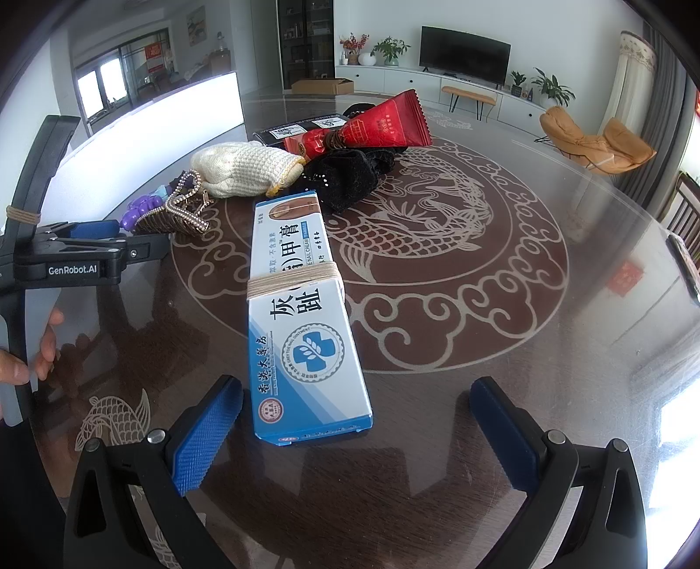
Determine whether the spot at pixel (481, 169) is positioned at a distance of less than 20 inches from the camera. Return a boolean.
true

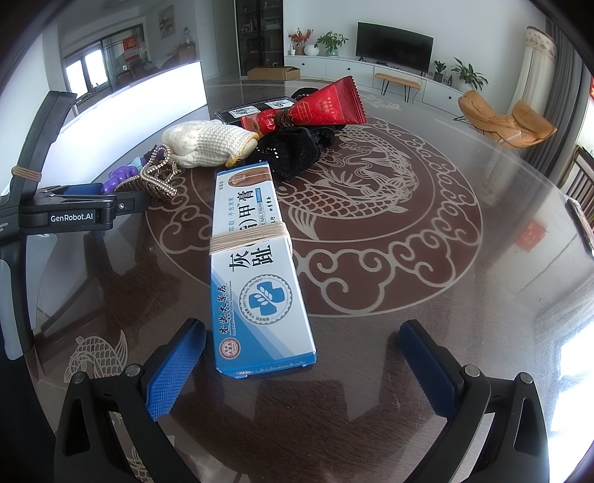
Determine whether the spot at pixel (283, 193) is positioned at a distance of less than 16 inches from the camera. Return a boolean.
true

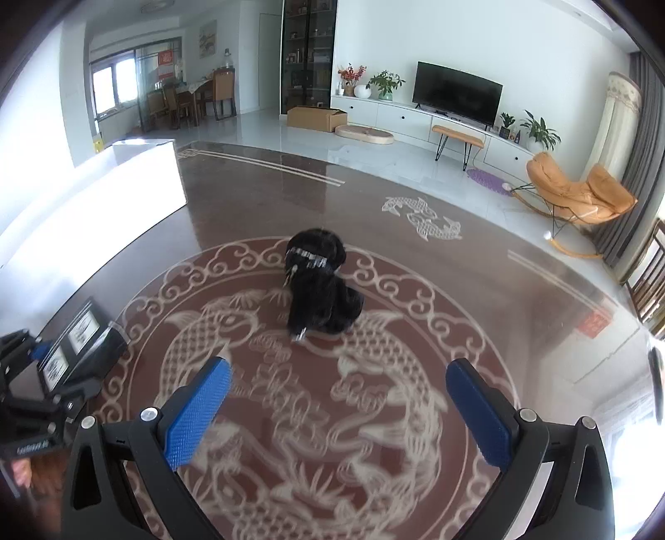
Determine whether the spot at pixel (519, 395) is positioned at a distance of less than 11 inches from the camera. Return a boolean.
true

